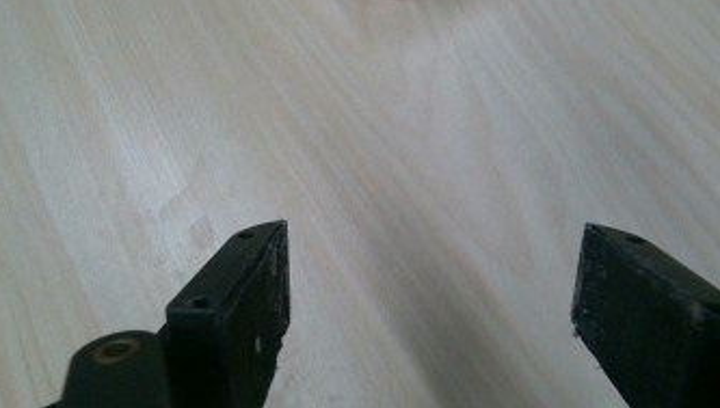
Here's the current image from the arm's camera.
**Estimate how far pixel (120, 342) lies from pixel (206, 158) in the physical scene. I need it in meters.**
Going straight from pixel (206, 158) to pixel (120, 342) covers 0.108 m.

**Estimate the real-world distance between pixel (708, 387) and pixel (109, 262). I need it in meters.**
A string stretched from pixel (708, 387) to pixel (109, 262) would measure 0.170 m.

**Tell me the distance from the viewpoint to pixel (109, 262). I need it in meters.**
The photo places pixel (109, 262) at a depth of 0.166 m.

**Pixel (716, 80): less than 0.31 m from camera?**
Yes.

**Hey, which is nearer the camera, pixel (120, 342) or pixel (206, 158)?**
Comparing pixel (120, 342) with pixel (206, 158), the nearer to the camera is pixel (120, 342).

**Camera-wise, pixel (708, 387) or pixel (472, 5), which is closer?**
Of pixel (708, 387) and pixel (472, 5), the camera is closer to pixel (708, 387).

**Calculate the distance from pixel (472, 5) to pixel (580, 96). I need it in meters.**
distance from pixel (472, 5) to pixel (580, 96) is roughly 0.049 m

